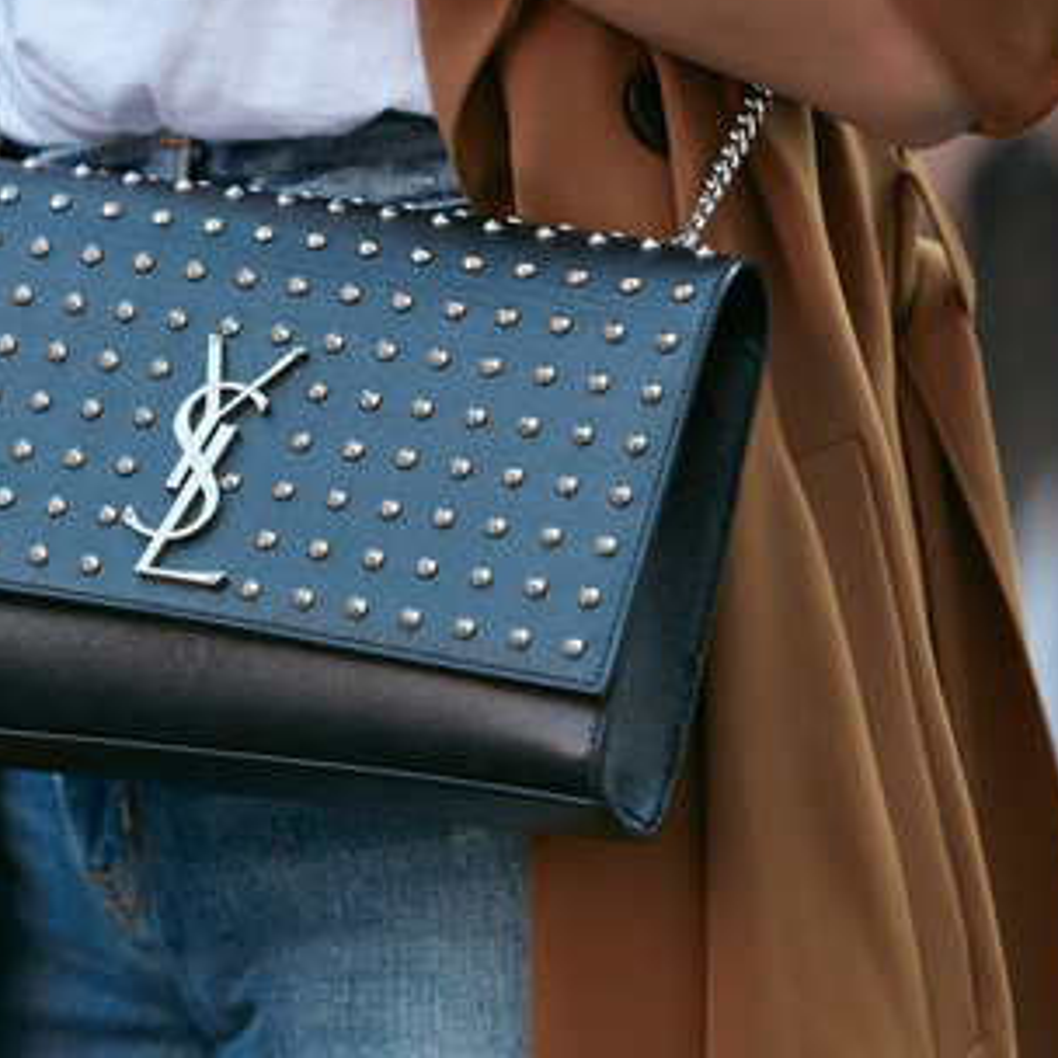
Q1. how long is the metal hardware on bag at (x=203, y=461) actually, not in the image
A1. Roughly 2.8 inches at its longest.

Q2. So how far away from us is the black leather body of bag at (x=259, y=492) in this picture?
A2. 42.9 inches from the camera.

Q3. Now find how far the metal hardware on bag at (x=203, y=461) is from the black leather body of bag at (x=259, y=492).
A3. 0.7 inches

